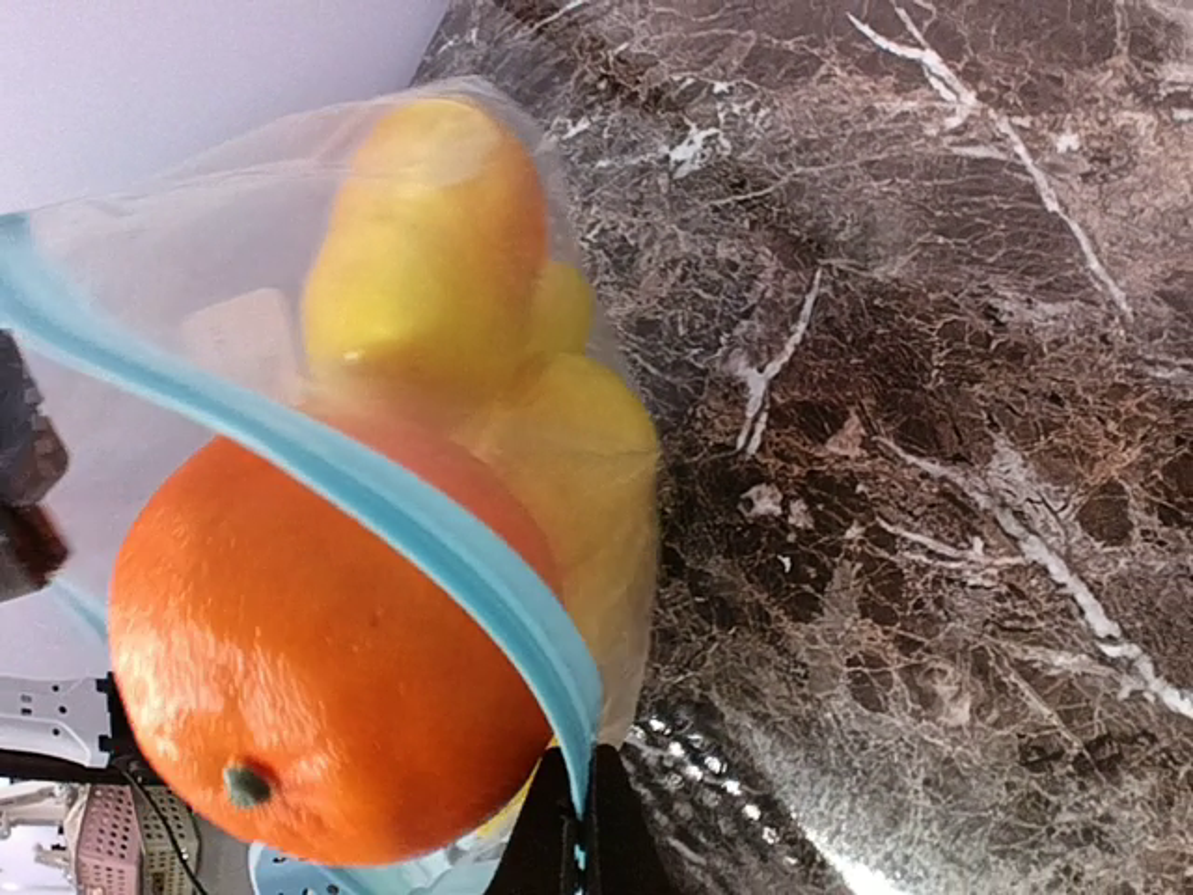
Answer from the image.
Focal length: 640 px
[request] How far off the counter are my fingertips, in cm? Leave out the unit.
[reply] 11.6
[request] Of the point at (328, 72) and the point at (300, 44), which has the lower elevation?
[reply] point at (328, 72)
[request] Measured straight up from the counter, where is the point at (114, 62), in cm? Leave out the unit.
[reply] 27.2
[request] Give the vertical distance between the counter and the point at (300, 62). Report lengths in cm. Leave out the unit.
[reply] 9.9
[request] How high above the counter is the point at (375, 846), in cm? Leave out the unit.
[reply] 15.0
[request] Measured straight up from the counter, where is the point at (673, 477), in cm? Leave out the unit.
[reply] 0.0
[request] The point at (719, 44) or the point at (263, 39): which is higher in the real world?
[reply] point at (263, 39)
